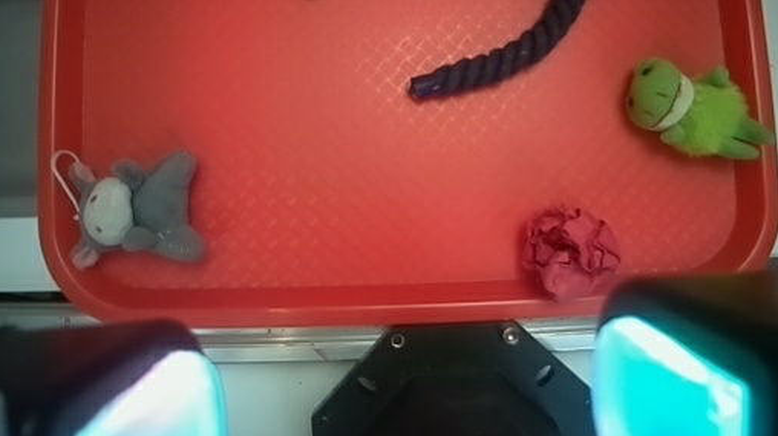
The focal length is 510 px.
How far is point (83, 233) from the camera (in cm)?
25.9
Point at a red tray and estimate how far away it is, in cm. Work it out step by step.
Position in the image: (253, 84)
Opposite edges: (41, 66), (764, 49)
Size in the image = √((764 − 41)² + (66 − 49)²) = 723 px
True size ≈ 40.0 cm
Distance from the camera = focal length × true size / size in the image = 510 × 40.0 / 723 = 28.2 cm
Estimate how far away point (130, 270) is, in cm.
26.9
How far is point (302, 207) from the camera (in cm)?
27.4
